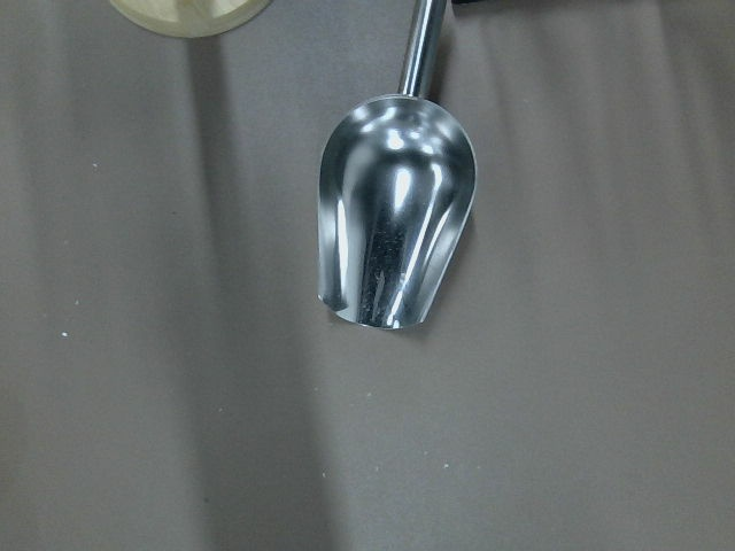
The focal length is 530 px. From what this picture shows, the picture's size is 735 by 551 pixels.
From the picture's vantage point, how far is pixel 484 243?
14.15 inches

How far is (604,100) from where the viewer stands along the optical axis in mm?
361

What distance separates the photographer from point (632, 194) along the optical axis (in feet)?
1.17

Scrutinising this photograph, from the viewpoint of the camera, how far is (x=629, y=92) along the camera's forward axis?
1.183 feet

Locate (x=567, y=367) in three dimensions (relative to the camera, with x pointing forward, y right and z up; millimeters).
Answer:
(354, 133, -63)

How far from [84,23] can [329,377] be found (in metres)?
0.30

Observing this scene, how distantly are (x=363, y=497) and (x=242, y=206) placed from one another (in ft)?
0.70

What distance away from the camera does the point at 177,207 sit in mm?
366

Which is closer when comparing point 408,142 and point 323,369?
point 408,142

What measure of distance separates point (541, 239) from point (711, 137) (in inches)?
5.29

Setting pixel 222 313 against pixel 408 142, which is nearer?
pixel 408 142

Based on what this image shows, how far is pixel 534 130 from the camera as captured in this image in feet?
1.19

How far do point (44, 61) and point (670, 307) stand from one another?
1.520ft

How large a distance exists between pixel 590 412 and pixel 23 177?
1.379 feet

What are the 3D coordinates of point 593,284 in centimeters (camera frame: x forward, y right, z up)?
(35.6, 15.0, -0.7)

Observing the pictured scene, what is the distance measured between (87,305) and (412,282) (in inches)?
8.80

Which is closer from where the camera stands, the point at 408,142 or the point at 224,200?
the point at 408,142

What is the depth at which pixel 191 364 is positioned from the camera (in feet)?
1.19

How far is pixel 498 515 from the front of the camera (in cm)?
35.1

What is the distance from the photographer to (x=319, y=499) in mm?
355

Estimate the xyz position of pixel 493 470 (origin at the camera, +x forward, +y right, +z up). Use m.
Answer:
(0.353, 0.083, -0.131)
